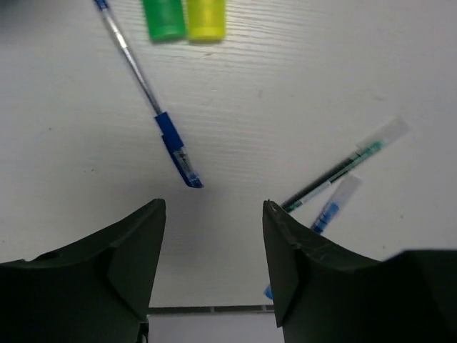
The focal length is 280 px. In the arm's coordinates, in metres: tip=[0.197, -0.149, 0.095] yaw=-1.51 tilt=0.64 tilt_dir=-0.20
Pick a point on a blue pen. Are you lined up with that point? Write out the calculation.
Blue pen: pixel (172, 139)
Where the gripper would land if lowered straight down: (198, 167)
Error right in the picture: about -0.020 m
Error up in the picture: about 0.024 m
Picture right, in the arm's axes = (cos(yaw), sin(yaw)) = (cos(-1.51), sin(-1.51)) = (0.061, -0.998)
Picture up, in the arm's axes = (-sin(yaw), cos(yaw)) = (0.998, 0.061)
Move = error right * picture right + error up * picture up = -0.020 * (0.061, -0.998) + 0.024 * (0.998, 0.061) = (0.023, 0.021) m
Goal = tip + move = (0.197, -0.149) + (0.023, 0.021) = (0.220, -0.128) m
Distance to move = sqrt(0.023^2 + 0.021^2) = 0.031 m
Lined up (within 0.02 m)? 0.031 >= 0.02, so no
